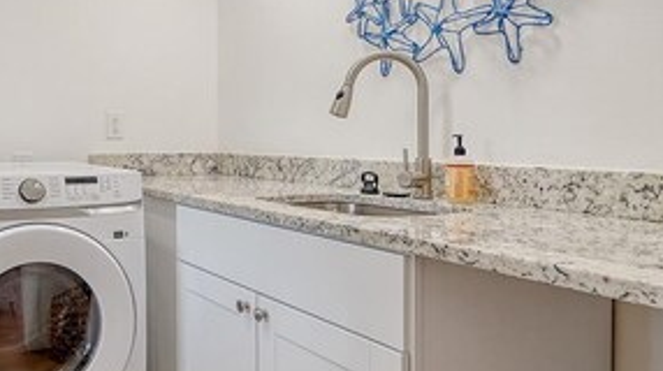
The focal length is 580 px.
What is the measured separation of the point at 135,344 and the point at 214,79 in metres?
1.32

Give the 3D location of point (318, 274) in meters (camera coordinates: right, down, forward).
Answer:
(-0.04, 0.18, 1.24)

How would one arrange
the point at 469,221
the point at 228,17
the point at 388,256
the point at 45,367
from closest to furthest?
the point at 388,256 < the point at 469,221 < the point at 45,367 < the point at 228,17

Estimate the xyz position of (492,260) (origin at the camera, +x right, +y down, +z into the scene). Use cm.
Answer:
(21, 10, 94)

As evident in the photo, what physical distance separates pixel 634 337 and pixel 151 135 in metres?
1.75

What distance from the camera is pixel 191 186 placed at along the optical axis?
1924mm

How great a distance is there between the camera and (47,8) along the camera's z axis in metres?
2.06

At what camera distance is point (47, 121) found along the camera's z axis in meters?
2.09

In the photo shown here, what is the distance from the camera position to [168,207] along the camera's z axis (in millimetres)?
1797

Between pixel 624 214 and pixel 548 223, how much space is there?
7.9 inches

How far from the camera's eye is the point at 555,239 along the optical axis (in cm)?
110

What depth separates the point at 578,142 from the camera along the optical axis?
149cm

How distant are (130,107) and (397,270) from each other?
1.63 metres

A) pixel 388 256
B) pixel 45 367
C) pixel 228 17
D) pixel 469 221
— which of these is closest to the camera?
pixel 388 256

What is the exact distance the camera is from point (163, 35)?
7.86ft

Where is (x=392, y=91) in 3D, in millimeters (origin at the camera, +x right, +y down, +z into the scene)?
(165, -292, 1859)

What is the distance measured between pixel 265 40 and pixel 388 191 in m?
0.86

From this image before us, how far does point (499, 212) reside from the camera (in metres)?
1.48

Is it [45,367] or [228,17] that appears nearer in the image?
[45,367]

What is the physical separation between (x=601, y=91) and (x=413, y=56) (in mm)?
512

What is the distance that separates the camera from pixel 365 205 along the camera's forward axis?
178cm

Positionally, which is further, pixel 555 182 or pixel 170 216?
pixel 170 216

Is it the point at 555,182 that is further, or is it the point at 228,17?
the point at 228,17
